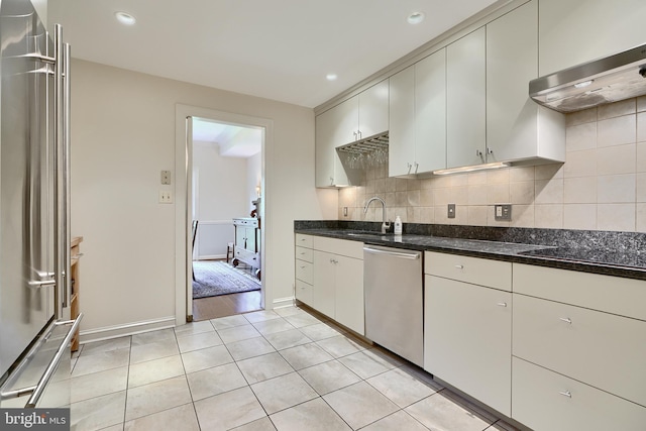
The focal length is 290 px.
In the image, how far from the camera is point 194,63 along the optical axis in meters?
2.46

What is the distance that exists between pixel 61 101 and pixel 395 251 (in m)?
1.86

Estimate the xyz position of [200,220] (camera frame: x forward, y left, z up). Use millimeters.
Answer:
(6504, 2721, -112)

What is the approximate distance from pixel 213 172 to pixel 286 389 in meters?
5.79

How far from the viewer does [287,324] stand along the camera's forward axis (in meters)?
2.84

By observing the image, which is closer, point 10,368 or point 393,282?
point 10,368

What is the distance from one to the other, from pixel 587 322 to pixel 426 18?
6.14 ft

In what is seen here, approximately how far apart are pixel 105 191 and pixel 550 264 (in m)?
3.12

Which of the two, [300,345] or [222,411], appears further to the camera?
[300,345]

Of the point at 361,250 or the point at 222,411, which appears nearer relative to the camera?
the point at 222,411

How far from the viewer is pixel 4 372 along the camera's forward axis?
2.30ft

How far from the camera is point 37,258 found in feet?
3.06

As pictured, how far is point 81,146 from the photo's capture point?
240 centimetres

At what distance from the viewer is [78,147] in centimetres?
239

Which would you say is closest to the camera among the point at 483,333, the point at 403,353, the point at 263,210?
the point at 483,333

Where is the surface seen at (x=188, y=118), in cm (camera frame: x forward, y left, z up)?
(283, 130, 93)

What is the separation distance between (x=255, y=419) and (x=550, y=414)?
1384 millimetres

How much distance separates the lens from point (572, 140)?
5.55 feet

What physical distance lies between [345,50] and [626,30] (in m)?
1.59

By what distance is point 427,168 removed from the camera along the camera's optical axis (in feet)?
7.18

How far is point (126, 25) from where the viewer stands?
1972mm

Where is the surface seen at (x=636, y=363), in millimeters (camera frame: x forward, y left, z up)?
(1056, -1129, -534)

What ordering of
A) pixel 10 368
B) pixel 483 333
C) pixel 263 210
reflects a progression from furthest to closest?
pixel 263 210, pixel 483 333, pixel 10 368
